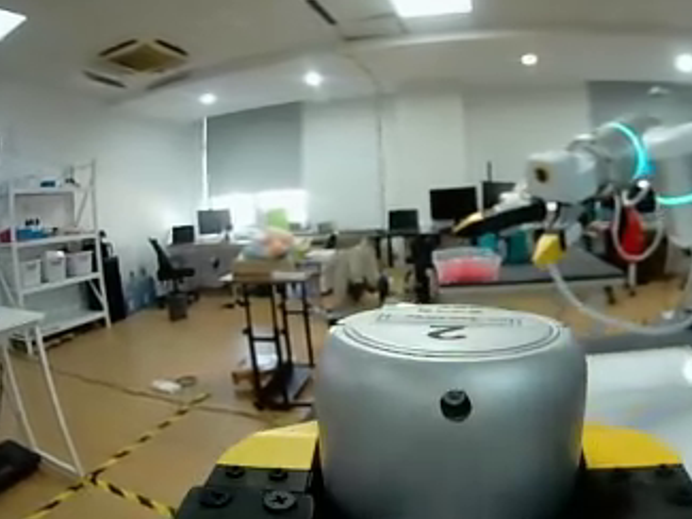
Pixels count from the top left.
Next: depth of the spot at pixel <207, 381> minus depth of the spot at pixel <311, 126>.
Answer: -2.27 m
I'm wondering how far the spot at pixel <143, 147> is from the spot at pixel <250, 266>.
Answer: 3.76 m
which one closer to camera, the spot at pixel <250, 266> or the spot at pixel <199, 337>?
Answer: the spot at pixel <250, 266>
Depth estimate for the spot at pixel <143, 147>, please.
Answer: 5.12 m
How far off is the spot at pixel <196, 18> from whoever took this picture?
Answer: 3.07 m
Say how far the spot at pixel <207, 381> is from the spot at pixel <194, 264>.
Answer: 2.77 m
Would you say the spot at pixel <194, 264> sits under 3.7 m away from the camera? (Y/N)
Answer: N
